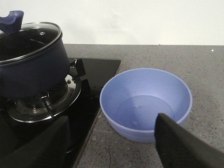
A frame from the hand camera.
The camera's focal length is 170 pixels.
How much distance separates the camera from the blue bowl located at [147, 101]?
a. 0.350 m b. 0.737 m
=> a
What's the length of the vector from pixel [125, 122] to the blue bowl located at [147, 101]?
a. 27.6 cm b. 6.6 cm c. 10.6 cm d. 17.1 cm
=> b
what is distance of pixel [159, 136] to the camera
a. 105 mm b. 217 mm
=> a
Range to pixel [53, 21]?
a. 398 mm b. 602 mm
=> b
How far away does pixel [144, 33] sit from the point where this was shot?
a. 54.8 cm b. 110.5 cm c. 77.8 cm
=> a
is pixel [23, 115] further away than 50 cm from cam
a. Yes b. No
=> b
